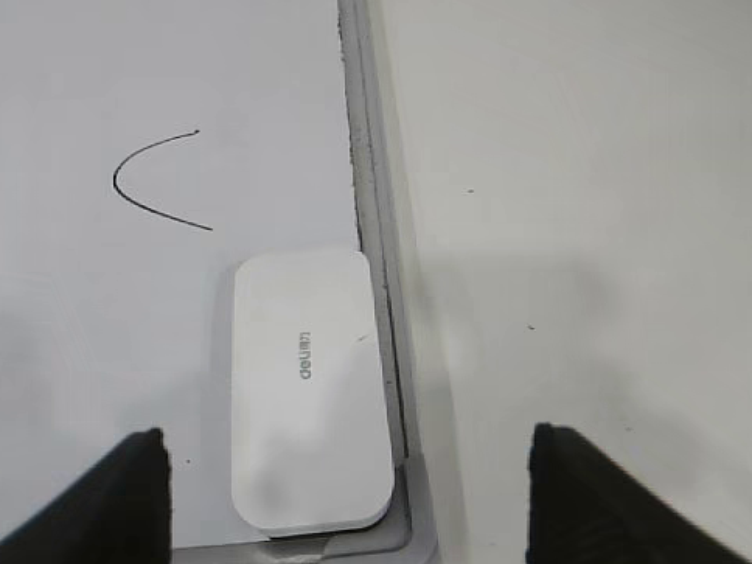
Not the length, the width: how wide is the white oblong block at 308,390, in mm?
~66 mm

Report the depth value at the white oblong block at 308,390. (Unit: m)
~0.315 m

